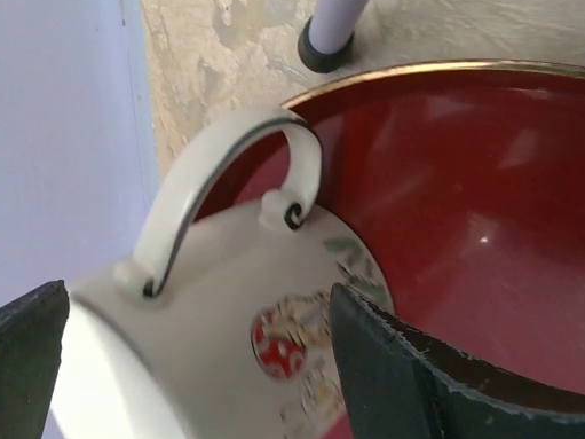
Along the camera's viewing axis, the point at (473, 365) is 0.09 m out.
In this photo, of the point at (334, 397) and the tipped white decorated mug at (237, 343), the more distant one is the point at (334, 397).
By my estimate, the point at (137, 363) is 0.13 m from the camera.
Looking at the point at (143, 130) and the point at (398, 186), what sits nearer the lens is the point at (398, 186).
The point at (554, 52) is at a depth of 0.15 m.
Along the camera's viewing axis, the point at (221, 324) is 0.15 m out.
